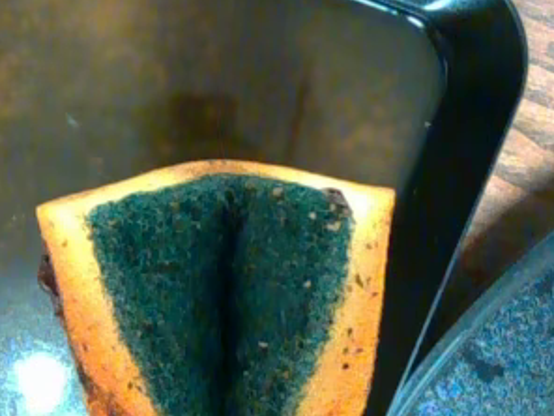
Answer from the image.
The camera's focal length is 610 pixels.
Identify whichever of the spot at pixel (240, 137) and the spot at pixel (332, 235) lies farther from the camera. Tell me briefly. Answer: The spot at pixel (240, 137) is further.
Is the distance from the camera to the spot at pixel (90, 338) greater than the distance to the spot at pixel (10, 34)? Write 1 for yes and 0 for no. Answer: 0
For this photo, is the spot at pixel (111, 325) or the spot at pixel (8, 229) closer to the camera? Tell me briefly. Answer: The spot at pixel (111, 325) sits closer.
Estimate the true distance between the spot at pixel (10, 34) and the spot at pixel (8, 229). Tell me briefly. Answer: About 5.7 cm apart.
